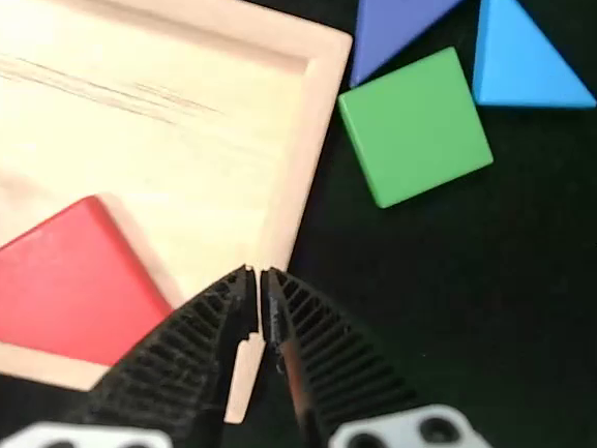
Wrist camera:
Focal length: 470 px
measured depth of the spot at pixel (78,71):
138mm.
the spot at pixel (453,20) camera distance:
141mm.
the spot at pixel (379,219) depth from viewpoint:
150mm.
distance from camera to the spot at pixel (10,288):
144mm.
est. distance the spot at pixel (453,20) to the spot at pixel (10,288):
156mm.
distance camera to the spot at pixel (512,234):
151mm.
